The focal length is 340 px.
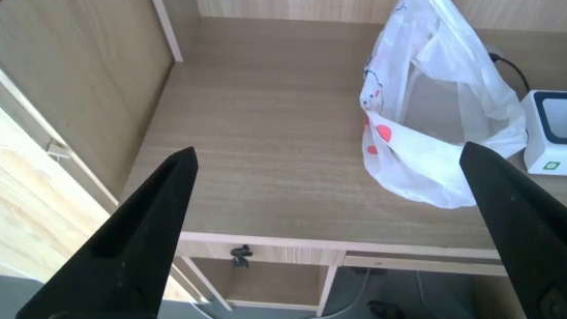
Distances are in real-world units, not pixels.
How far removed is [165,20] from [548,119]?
0.584 m

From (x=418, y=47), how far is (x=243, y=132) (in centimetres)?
32.6

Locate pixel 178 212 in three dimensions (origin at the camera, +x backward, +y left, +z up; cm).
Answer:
(-11.4, 3.4, -1.8)

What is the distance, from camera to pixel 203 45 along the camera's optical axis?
25.84 inches

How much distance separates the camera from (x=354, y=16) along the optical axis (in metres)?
0.675

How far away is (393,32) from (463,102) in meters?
0.170

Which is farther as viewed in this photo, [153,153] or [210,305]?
[210,305]

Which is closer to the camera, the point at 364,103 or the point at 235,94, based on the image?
the point at 364,103

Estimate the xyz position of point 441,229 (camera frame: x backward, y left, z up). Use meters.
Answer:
(-0.433, -0.202, -0.090)

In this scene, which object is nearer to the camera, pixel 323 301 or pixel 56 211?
pixel 56 211

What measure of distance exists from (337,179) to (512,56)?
44.1 centimetres

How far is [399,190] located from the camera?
42.6cm

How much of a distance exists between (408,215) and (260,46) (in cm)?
40.9

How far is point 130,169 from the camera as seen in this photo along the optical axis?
52.5 cm

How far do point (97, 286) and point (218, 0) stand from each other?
0.694 m

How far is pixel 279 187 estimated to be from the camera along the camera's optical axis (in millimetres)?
472

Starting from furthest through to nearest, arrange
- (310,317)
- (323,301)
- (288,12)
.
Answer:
(310,317), (323,301), (288,12)

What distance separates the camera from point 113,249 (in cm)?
8.6

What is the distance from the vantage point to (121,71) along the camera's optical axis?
48.7 cm

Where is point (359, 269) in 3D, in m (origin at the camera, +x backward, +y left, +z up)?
(-1.087, -0.243, -0.354)

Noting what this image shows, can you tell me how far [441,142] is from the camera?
1.288ft

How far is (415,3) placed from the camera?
509 millimetres

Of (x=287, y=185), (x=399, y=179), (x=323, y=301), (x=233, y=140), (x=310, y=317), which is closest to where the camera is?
(x=399, y=179)
